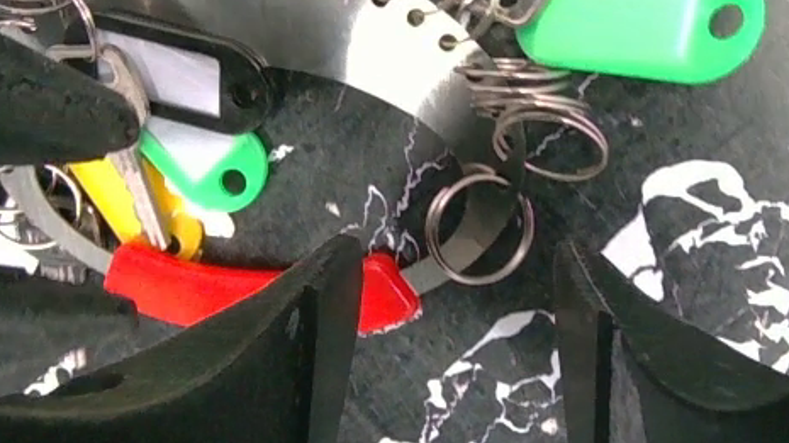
> fingertips to the green key at column 652, row 17 under 2.5cm? Yes or no?
no
> how much further does the gripper need to advance to be level with the yellow key at column 123, row 218
Give it in cm.
2.4
